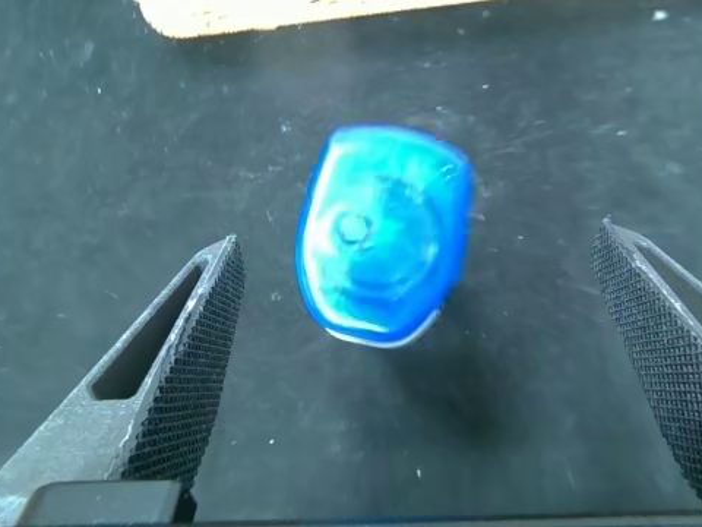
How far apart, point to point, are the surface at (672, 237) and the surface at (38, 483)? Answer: I'd say 0.282 meters.
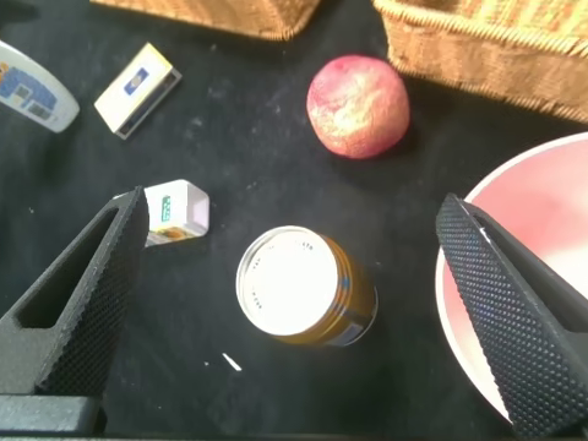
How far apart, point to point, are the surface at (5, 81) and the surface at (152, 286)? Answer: I'd say 0.293 meters.
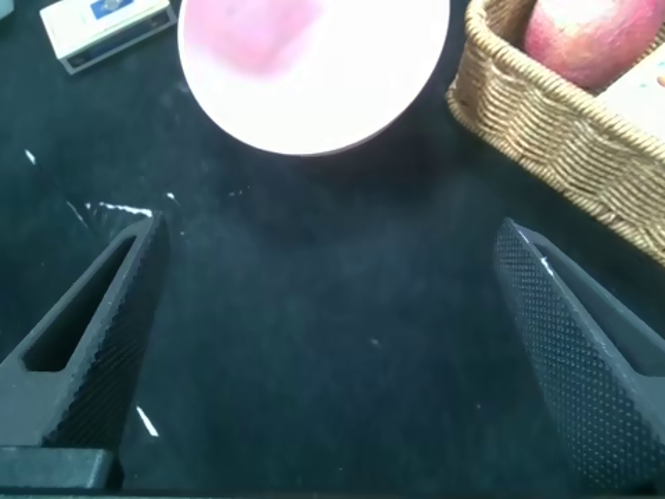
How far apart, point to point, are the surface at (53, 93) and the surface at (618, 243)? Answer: I'd say 0.408 meters.
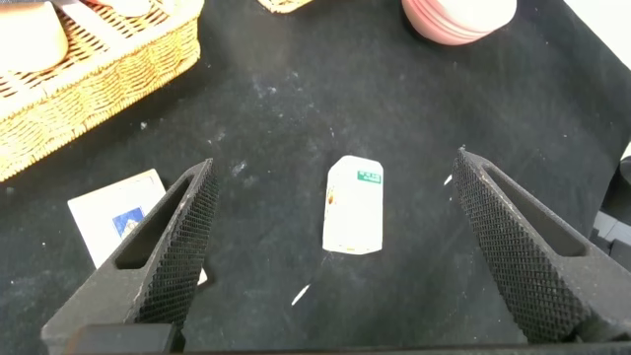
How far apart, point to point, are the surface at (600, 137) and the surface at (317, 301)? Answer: I'd say 0.508 meters.
